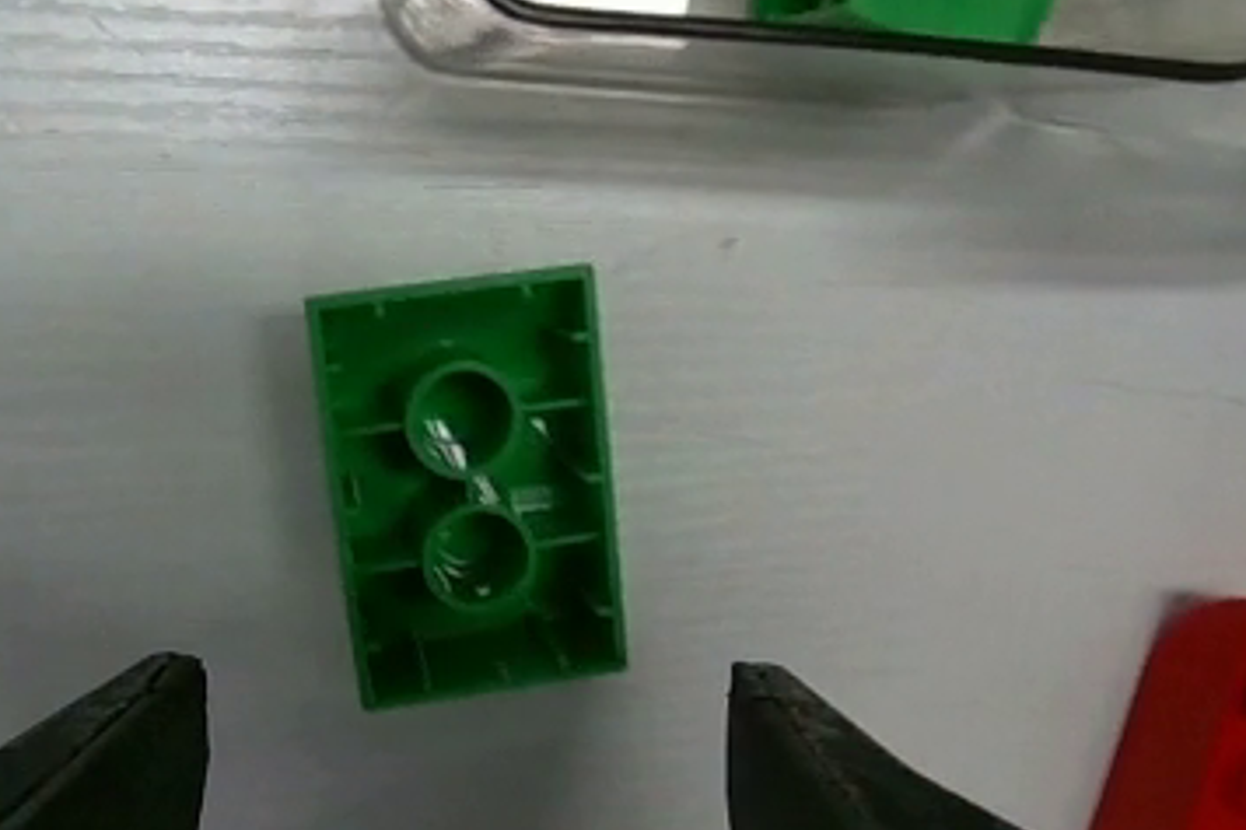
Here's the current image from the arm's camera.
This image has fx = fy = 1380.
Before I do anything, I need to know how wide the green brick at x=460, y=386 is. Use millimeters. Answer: Something like 31 millimeters.
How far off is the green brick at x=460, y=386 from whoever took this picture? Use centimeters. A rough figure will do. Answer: Somewhere near 15 centimeters.
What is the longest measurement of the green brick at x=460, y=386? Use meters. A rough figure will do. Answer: 0.05 meters or so.
